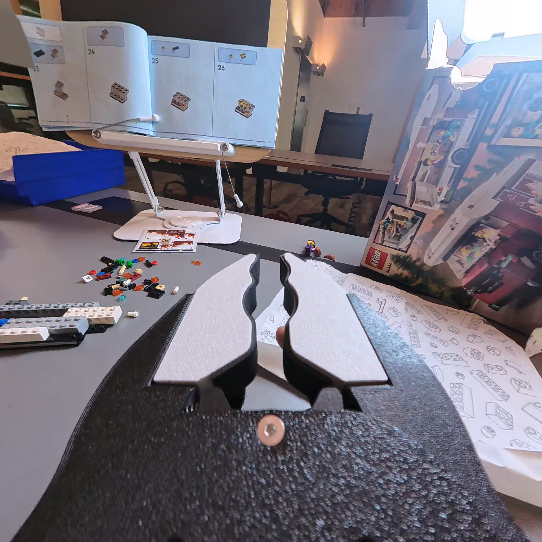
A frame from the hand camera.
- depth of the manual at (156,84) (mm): 329
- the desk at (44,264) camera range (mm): 323
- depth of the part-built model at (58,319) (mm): 218
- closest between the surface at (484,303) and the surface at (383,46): surface at (484,303)
